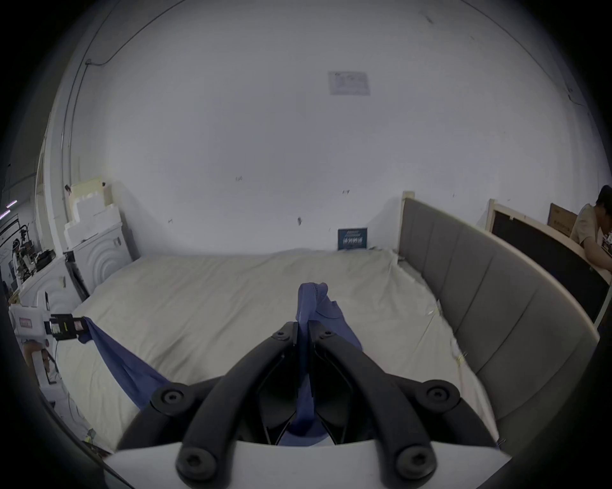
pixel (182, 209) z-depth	1.07 m
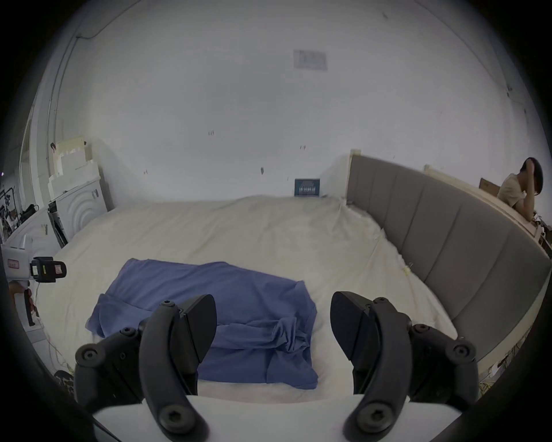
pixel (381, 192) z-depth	0.61 m
